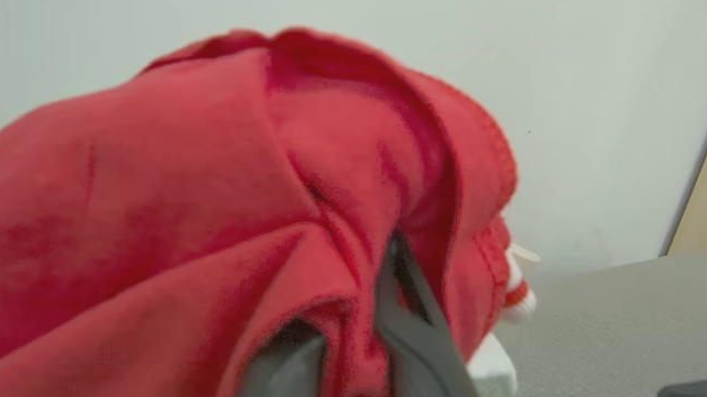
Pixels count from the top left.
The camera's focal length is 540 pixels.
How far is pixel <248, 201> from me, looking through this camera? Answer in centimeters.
9.0 cm.

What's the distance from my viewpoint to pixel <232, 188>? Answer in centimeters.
9.1 cm.

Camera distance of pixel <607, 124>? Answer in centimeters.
121.3 cm.

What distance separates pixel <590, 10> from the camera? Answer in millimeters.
1048 mm.

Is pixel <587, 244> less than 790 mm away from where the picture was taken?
Nope.

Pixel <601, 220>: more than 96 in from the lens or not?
Nope.

